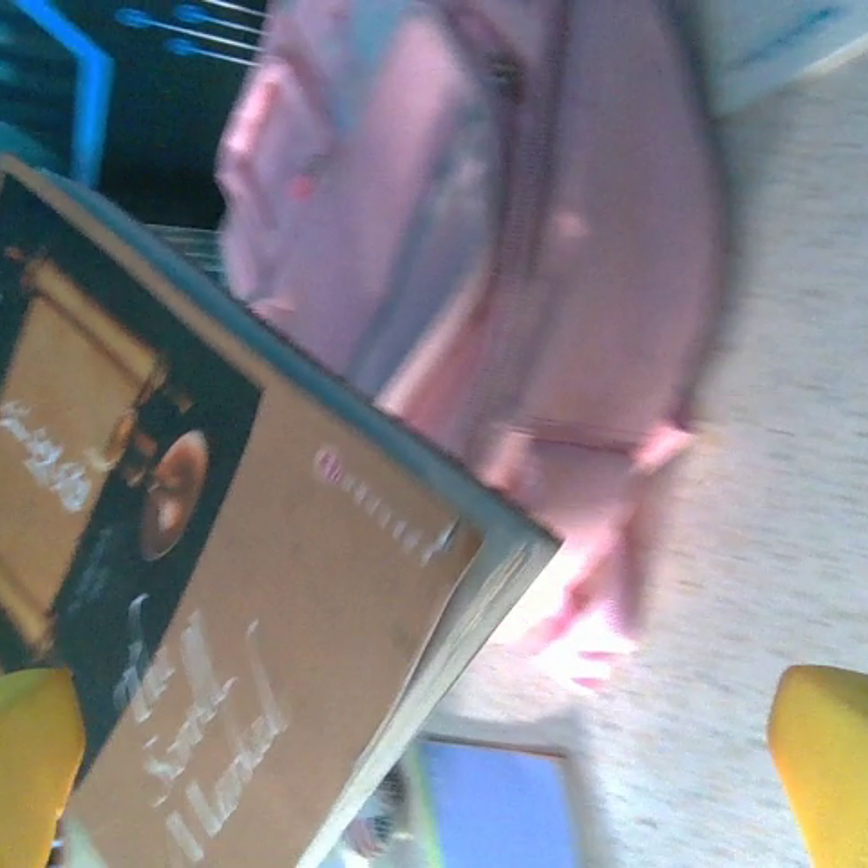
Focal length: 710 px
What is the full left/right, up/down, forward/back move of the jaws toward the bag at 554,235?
About 40 millimeters right, 33 millimeters up and 150 millimeters forward.
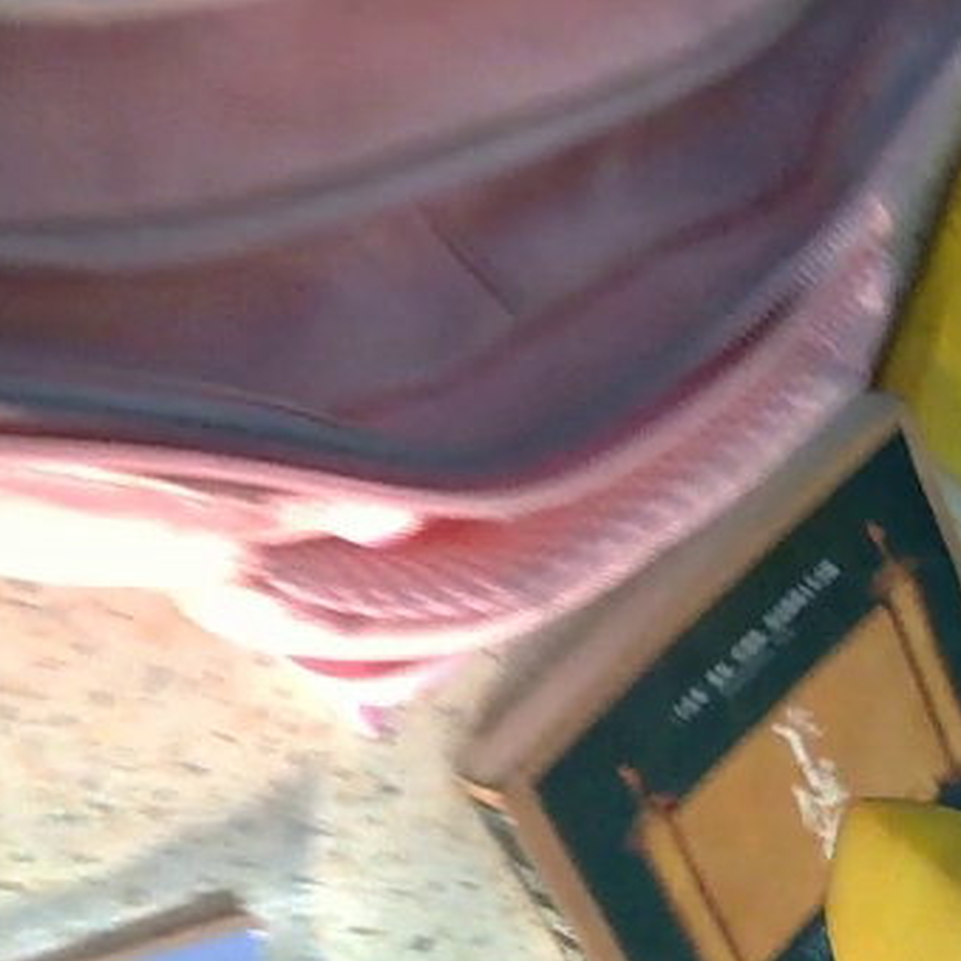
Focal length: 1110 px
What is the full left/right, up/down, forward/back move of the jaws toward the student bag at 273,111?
About 18 millimeters left, 45 millimeters up and 92 millimeters forward.
